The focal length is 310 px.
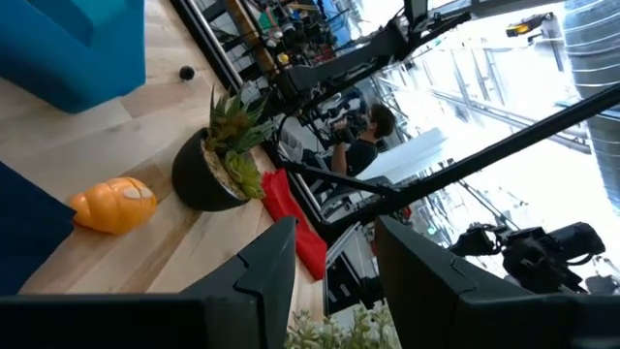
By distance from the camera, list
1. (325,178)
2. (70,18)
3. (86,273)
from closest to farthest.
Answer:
(86,273)
(70,18)
(325,178)

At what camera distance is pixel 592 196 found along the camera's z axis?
118.91 inches

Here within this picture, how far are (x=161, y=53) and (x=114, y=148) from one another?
0.263 metres

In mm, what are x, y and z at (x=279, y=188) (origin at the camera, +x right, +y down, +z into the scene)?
(-69, 24, 670)

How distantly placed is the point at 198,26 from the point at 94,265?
617mm

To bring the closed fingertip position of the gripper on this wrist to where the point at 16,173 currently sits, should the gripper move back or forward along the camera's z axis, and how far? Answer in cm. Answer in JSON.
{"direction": "forward", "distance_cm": 9.2}

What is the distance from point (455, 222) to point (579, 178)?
150.1 cm

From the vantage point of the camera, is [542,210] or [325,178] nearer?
[325,178]

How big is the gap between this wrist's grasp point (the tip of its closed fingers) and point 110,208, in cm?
20.3

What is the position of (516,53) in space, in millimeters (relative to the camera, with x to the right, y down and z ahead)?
(2265, -1362, 3433)

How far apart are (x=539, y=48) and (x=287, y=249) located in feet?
13.256

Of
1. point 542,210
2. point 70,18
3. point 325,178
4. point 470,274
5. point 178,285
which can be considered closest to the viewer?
point 470,274

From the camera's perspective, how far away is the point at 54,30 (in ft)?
0.687

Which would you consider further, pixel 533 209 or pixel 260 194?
pixel 533 209

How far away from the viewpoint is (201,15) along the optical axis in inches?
29.59

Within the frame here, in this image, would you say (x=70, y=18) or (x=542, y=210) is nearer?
(x=70, y=18)

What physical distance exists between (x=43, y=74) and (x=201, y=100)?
1.105 ft

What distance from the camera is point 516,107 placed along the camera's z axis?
3.673 m

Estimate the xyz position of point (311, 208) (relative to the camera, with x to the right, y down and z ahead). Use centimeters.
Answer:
(-0.1, 8.5, 84.5)

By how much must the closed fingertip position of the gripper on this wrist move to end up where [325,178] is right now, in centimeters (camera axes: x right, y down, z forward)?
(2.6, -1.5, 70.1)

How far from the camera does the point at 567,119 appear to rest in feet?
2.331

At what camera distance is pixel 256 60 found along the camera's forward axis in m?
1.851

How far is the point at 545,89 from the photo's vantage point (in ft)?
10.530

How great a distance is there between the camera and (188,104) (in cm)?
50.3

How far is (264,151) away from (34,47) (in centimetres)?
56.2

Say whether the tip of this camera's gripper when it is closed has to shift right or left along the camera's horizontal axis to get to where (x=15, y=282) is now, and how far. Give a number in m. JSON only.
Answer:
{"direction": "left", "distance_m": 0.172}

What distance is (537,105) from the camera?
3375 millimetres
